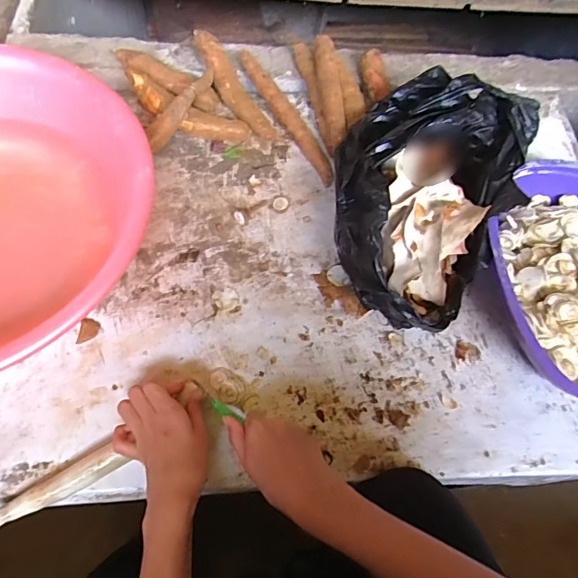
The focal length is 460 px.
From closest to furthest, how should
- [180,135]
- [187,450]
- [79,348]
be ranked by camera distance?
1. [187,450]
2. [79,348]
3. [180,135]

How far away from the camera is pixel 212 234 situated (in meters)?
0.574

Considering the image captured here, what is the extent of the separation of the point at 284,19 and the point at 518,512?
1.432 m

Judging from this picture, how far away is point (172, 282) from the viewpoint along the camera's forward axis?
54.2cm

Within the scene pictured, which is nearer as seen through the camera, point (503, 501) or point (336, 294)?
point (336, 294)

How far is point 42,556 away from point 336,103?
0.991 meters

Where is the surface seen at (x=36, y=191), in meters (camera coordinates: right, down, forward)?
(-0.315, -0.122, 0.542)

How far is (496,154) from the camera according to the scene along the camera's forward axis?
561 mm

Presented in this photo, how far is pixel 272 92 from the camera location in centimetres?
64.8

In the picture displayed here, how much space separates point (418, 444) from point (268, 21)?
1363mm

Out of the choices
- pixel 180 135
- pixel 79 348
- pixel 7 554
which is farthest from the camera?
pixel 7 554

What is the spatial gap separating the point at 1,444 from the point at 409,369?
437 millimetres

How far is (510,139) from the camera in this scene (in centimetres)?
55.6

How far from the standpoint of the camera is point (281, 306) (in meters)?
0.541

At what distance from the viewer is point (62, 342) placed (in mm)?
490

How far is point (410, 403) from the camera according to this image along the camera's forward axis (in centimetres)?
51.2

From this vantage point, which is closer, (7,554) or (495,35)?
(7,554)

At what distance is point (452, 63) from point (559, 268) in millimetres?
395

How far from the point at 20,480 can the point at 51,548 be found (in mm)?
599

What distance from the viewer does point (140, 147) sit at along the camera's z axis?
0.482 metres

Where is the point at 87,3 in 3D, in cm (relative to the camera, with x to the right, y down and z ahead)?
(-43.2, -61.2, 93.2)

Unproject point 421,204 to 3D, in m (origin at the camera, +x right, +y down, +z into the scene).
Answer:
(0.149, -0.097, 0.530)

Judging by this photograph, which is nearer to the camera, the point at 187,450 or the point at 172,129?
the point at 187,450
